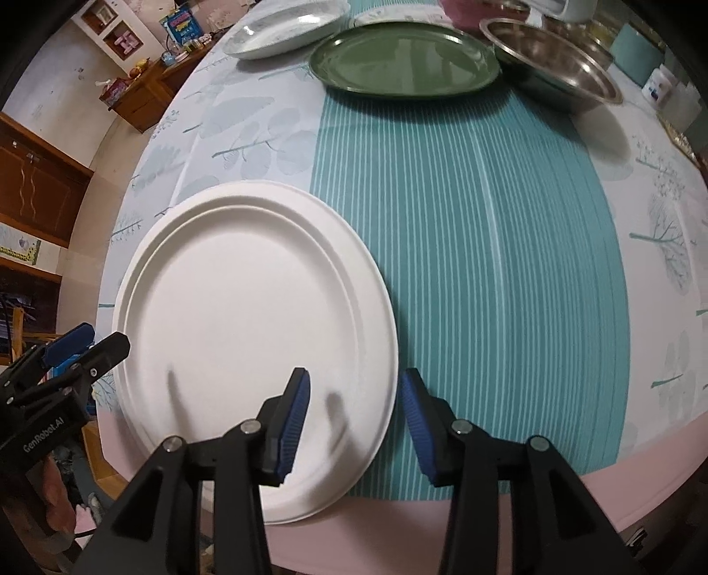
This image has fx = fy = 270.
Q1. Farther one, the spot at [250, 100] or the spot at [340, 402]?
Options: the spot at [340, 402] | the spot at [250, 100]
A1. the spot at [250, 100]

Q2. Q: distance between the spot at [340, 402] and the spot at [228, 243]?
Options: 0.128 meters | 0.490 meters | 0.065 meters | 0.250 meters
A2. 0.128 meters

Q3. What's the distance from my viewpoint to the spot at [510, 373]?
Options: 0.128 meters | 0.084 meters
A3. 0.128 meters

Q4. Under 0.07 meters from the camera, the spot at [228, 243]?
Options: Yes | No
A4. No

Q5. Between the spot at [203, 394] and the spot at [510, 373], what's the distance?
Options: 0.191 meters | 0.099 meters
A5. 0.191 meters

